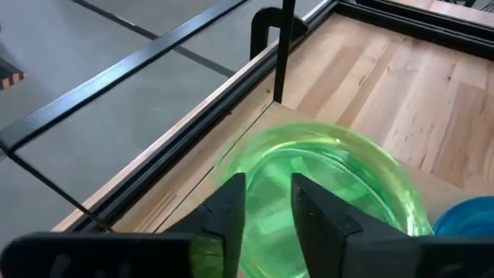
Going by the hand-eye camera, the hand must shift toward the blue plate @ (x=467, y=221) down.
The approach depth from the fingertips to the blue plate @ (x=467, y=221) is about 67 mm.
